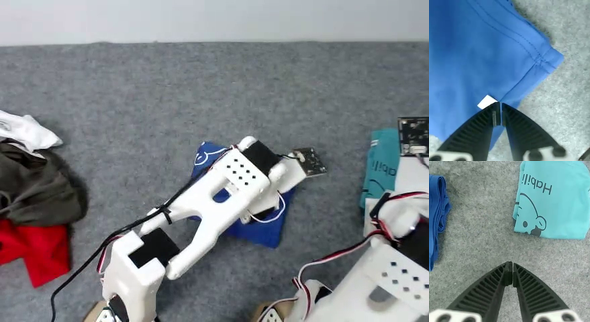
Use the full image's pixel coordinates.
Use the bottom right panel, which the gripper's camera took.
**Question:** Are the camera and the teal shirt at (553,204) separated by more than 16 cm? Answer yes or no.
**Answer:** yes

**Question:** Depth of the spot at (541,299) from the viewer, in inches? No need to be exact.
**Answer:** The spot at (541,299) sits about 3 in away.

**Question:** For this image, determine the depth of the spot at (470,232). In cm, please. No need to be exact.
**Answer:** 28 cm from the camera.

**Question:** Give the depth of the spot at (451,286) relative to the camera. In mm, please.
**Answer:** It's about 272 mm away.

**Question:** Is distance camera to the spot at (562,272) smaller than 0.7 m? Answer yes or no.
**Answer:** yes

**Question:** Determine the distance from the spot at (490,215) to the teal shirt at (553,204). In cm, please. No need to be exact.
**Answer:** 12 cm or so.

